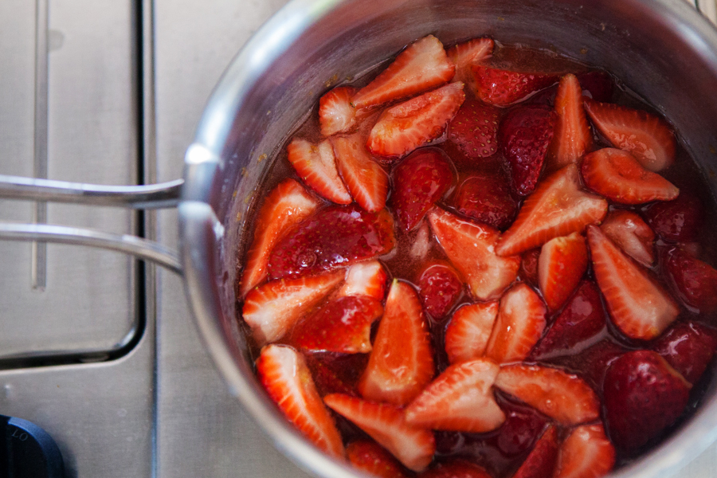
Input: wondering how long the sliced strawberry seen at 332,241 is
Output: About 3.9 cm.
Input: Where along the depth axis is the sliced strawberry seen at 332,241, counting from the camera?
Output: It's roughly 22.7 cm from the lens.
